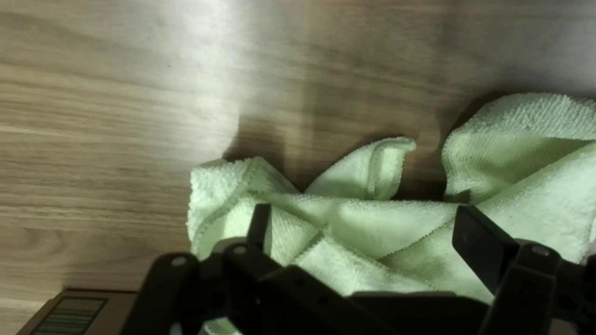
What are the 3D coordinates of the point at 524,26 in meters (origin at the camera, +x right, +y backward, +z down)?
(0.118, -0.179, -0.075)

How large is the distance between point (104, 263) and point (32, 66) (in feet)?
0.493

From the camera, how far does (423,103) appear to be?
0.200 m

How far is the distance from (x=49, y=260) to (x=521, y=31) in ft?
1.179

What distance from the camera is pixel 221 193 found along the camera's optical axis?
176mm

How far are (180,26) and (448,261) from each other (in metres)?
0.203

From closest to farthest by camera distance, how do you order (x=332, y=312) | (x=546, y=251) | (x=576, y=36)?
(x=332, y=312) < (x=546, y=251) < (x=576, y=36)

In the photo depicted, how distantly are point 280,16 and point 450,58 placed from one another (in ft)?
0.315

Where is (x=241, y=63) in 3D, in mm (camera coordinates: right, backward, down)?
(-33, -196, -61)

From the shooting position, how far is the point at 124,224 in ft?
0.823

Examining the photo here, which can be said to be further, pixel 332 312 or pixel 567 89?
pixel 567 89

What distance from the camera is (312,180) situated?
0.226 meters

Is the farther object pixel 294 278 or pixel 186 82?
pixel 186 82

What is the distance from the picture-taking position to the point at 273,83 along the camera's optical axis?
200 millimetres

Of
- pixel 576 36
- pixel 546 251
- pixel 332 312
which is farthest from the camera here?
pixel 576 36

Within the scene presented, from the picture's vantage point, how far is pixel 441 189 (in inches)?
8.76

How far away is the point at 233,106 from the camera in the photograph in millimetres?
207

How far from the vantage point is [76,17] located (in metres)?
0.191

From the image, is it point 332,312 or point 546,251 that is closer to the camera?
point 332,312

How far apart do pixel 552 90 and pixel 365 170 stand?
0.113 m

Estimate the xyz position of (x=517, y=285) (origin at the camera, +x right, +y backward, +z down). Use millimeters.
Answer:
(58, -90, 31)

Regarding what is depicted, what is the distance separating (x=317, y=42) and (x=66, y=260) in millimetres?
254

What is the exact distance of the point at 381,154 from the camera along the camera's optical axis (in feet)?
0.673
